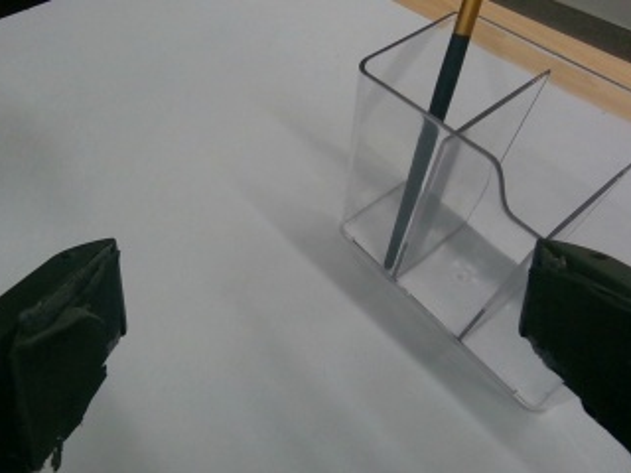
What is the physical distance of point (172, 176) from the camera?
10.06 inches

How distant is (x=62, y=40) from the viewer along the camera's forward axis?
1.084 feet

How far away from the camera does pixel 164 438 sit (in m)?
0.176

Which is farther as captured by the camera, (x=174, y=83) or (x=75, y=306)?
(x=174, y=83)

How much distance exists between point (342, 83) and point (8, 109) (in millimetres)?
237

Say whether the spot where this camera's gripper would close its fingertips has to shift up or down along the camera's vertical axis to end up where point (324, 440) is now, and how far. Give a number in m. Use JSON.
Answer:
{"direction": "down", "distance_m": 0.078}

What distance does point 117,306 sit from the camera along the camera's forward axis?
0.082 metres

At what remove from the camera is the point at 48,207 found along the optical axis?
0.239 meters

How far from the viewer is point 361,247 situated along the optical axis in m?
0.230

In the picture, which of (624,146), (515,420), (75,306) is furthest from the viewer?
(515,420)

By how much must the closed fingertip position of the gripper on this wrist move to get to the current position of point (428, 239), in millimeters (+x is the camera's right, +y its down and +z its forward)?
(46, -5, 66)

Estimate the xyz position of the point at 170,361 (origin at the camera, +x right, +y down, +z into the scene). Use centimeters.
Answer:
(-6.7, 5.8, 19.4)

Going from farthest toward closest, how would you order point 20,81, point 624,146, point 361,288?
point 20,81 > point 361,288 > point 624,146

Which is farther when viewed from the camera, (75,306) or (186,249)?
(186,249)

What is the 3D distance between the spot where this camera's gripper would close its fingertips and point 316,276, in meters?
0.109

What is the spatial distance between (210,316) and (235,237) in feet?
0.154

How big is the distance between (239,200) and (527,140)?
147mm

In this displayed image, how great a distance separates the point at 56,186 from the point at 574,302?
0.268 meters

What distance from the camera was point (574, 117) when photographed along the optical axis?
0.555ft

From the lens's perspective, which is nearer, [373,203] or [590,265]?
[590,265]

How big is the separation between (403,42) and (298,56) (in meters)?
0.180

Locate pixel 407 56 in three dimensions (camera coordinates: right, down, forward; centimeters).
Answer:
(3.6, -7.1, 17.2)

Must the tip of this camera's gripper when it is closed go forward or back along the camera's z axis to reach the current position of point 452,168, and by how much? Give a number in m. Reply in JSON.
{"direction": "forward", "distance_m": 0.031}

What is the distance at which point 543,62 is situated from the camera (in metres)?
0.165

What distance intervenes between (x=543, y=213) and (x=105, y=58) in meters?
0.318

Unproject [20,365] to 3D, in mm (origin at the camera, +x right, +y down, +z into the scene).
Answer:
(-40, 18, 55)

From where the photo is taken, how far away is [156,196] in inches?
9.72
